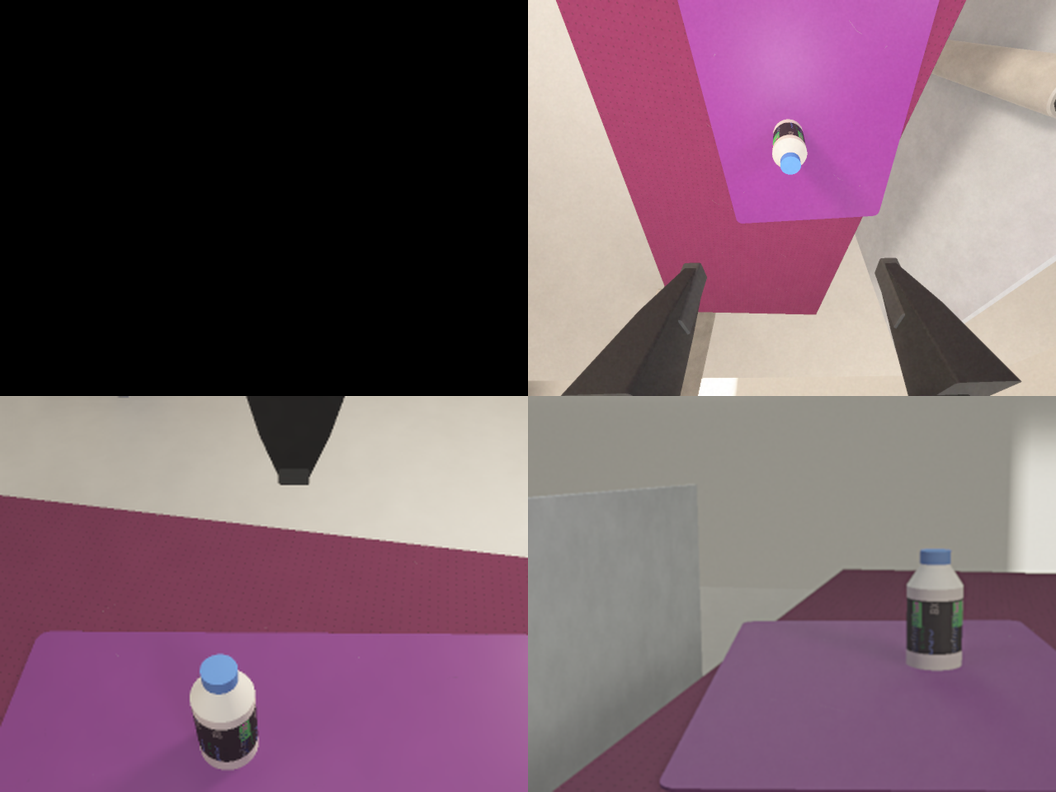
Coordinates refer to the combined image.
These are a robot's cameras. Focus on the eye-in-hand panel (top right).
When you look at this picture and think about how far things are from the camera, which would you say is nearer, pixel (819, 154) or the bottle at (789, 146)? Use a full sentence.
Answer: In the comparison between pixel (819, 154) and the bottle at (789, 146), the closer to the camera is the bottle at (789, 146).
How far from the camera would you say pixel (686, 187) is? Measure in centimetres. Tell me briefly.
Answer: Along the camera's viewing axis, pixel (686, 187) is 47.8 centimetres out.
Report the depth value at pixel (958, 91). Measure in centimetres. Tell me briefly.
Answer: The camera is separated from pixel (958, 91) by 66.4 centimetres.
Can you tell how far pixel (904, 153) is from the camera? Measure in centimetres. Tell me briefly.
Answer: Pixel (904, 153) appears at a camera distance of 90.0 centimetres.
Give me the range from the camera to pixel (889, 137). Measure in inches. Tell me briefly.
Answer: From the lens, pixel (889, 137) is about 16.7 inches away.
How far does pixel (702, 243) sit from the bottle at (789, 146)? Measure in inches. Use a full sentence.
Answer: The Euclidean distance from the bottle at (789, 146) to pixel (702, 243) measures 16.0 inches.
